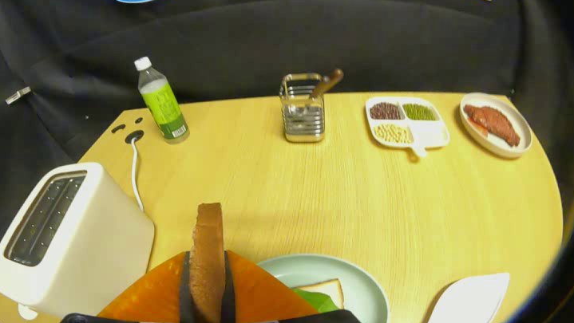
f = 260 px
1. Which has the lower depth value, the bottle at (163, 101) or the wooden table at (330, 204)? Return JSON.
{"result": "wooden table"}
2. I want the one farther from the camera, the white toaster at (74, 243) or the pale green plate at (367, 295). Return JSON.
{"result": "pale green plate"}
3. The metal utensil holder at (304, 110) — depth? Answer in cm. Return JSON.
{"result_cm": 45.6}
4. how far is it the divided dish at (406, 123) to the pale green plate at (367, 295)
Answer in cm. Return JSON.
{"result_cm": 34.9}
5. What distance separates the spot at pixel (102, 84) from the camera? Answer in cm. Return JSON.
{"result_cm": 64.0}
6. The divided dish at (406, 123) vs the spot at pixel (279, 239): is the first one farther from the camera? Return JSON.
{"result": true}
